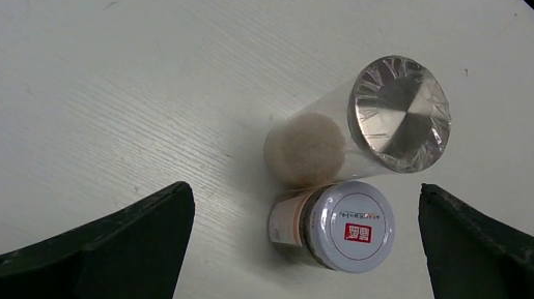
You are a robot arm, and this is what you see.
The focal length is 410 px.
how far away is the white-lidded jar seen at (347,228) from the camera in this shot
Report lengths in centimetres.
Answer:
26.8 cm
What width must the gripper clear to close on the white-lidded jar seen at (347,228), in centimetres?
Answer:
5.4 cm
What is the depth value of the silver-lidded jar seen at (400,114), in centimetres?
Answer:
23.0 cm
